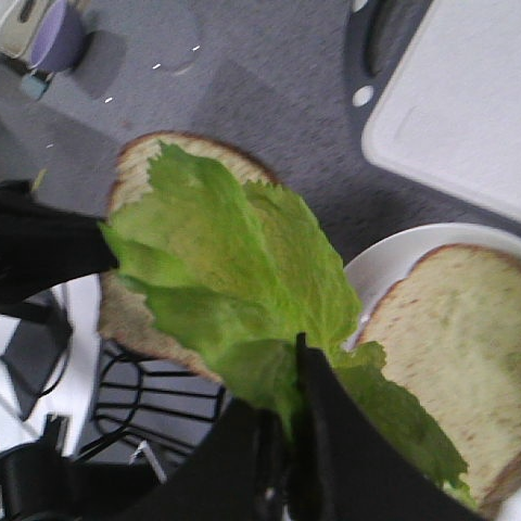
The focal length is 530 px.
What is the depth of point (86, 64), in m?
0.90
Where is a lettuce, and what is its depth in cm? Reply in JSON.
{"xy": [234, 266], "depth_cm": 10.8}
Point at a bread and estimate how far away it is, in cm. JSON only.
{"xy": [483, 335], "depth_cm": 26.3}
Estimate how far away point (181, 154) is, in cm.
11.4
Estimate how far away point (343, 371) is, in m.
0.13
